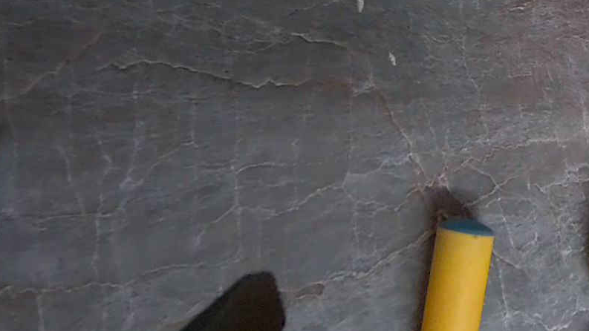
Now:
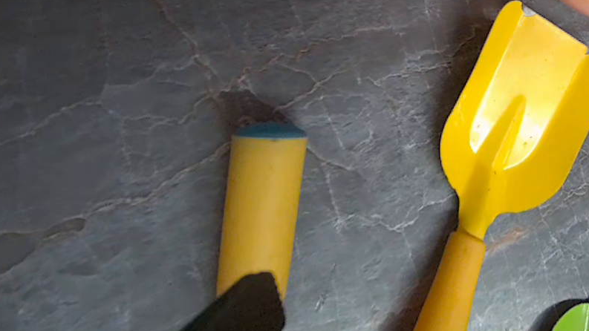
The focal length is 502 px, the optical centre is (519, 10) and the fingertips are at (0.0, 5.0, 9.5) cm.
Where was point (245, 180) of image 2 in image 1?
[445, 269]
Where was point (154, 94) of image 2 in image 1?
[379, 184]
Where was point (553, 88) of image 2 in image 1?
out of view
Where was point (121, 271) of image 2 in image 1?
out of view
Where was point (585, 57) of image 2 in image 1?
out of view
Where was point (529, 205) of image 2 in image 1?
out of view
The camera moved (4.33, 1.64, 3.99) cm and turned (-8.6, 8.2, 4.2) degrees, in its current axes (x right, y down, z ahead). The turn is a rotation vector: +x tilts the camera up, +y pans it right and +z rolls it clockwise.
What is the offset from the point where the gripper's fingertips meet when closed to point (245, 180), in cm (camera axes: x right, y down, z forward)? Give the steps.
Match in image 1: (445, 269)
Lens distortion: small
With the camera's turn undone = (445, 269) rotated by (8.6, -8.2, -4.2) degrees = (393, 193)
Parallax in x = 393 − 245 = 148 px
Pixels from centre = 393 − 519 = -126 px
Depth = (focal length × move right − pixels from centre × move ahead) / parallax = (502 × 4.33 − (-126) × 3.99) / 148 = (2173.66 − (-502.74)) / 148 = 2676.4 / 148 = 18.1 cm
Right of the camera ≈ -9.9 cm
Down from the camera ≈ 5.7 cm
Offset = (right, down, depth) − fingertips = (-9.9, 5.7, 18.1) − (0.0, 5.0, 9.5) = (-9.9, 0.7, 8.6) cm
If I closed now, would that point be between the fingertips? no
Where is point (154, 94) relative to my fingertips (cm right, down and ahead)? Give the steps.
Match in image 1: (379, 184)
Lens distortion: small
With the camera's turn undone = (379, 184) rotated by (8.6, -8.2, -4.2) degrees = (316, 122)
Parallax in x = 316 − 154 = 162 px
Pixels from centre = 316 − 519 = -203 px
Depth = (focal length × move right − pixels from centre × move ahead) / parallax = (502 × 4.33 − (-203) × 3.99) / 162 = (2173.66 − (-809.97)) / 162 = 2983.63 / 162 = 18.4 cm
Right of the camera ≈ -13.4 cm
Down from the camera ≈ 2.9 cm
Offset = (right, down, depth) − fingertips = (-13.4, 2.9, 18.4) − (0.0, 5.0, 9.5) = (-13.4, -2.1, 8.9) cm
If I closed now, would that point be between the fingertips? no
